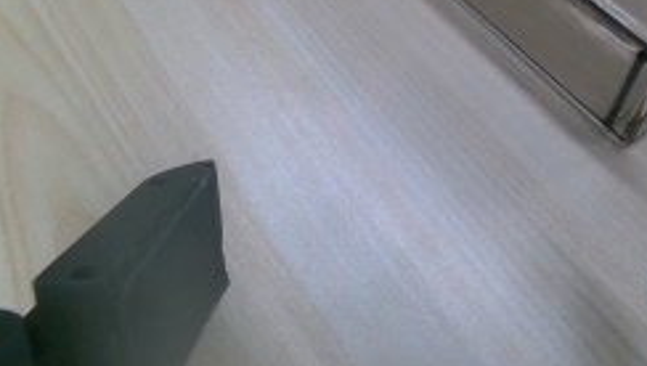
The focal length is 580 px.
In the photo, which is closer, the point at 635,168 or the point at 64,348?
the point at 64,348

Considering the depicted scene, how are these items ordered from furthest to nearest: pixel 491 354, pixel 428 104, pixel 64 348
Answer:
pixel 428 104 → pixel 491 354 → pixel 64 348

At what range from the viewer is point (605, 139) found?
13.0cm

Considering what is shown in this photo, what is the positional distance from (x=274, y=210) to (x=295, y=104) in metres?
0.030

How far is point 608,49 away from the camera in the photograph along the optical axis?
114 mm

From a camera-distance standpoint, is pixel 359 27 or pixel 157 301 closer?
pixel 157 301

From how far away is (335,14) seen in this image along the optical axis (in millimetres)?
161

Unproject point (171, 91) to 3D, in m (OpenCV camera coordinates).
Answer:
(-0.039, -0.024, 0.154)

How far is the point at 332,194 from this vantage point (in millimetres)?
132

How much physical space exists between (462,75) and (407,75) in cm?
1.4

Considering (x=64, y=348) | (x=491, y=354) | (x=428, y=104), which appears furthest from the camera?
(x=428, y=104)

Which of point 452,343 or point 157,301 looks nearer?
point 157,301

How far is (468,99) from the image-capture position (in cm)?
14.1

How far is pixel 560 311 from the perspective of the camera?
11.2 cm

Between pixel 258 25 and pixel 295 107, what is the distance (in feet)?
0.105

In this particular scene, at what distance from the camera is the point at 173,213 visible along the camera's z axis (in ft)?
0.253

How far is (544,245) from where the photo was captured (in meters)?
0.119

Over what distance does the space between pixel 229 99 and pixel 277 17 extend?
3.1cm

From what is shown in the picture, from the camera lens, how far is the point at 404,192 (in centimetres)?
13.0

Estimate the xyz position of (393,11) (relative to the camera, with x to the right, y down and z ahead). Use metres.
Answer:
(0.020, -0.048, 0.159)

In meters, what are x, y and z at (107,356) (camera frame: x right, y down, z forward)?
(-0.022, 0.018, 0.064)

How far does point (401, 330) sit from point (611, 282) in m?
0.044
